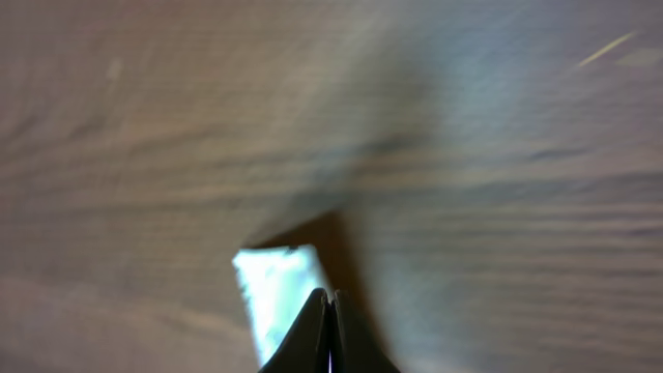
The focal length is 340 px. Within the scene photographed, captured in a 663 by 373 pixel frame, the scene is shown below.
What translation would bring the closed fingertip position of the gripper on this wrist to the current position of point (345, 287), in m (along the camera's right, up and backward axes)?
(0.010, -0.021, -0.090)

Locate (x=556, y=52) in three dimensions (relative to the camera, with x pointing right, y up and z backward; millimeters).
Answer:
(96, 56, -140)

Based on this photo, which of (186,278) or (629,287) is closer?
(629,287)

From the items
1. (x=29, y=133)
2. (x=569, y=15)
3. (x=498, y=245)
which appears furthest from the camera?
(x=29, y=133)

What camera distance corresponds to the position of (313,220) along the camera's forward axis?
181mm

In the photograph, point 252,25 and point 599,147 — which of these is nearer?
point 599,147

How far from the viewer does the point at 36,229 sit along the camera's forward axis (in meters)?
0.230

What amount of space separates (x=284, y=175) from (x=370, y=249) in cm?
6.0

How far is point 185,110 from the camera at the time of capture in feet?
0.606

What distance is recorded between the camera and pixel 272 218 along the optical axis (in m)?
0.186

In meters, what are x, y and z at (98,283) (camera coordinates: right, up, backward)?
(-0.156, -0.067, -0.227)

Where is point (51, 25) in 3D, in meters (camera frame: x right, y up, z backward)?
(-0.161, 0.093, -0.194)

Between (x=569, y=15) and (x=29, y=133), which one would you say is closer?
(x=569, y=15)

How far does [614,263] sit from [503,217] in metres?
0.052

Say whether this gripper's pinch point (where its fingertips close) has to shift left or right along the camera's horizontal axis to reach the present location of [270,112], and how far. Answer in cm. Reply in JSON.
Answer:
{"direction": "left", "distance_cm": 3.0}

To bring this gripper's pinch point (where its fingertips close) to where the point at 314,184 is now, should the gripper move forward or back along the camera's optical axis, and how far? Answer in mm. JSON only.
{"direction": "forward", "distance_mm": 82}

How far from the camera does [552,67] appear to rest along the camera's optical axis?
0.465ft

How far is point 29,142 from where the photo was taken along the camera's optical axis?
0.706 feet

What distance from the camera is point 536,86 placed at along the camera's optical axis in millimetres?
144

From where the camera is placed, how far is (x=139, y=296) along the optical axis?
0.724 ft

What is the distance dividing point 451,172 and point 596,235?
0.070 metres

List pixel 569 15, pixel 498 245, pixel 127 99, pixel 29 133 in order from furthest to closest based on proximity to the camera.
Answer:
pixel 29 133
pixel 127 99
pixel 498 245
pixel 569 15

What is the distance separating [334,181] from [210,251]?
8.8 cm

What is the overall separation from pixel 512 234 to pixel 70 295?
0.938ft

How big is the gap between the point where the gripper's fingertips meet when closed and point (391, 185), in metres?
0.086

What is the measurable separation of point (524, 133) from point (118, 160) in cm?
22.1

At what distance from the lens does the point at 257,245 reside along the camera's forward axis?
0.629 feet
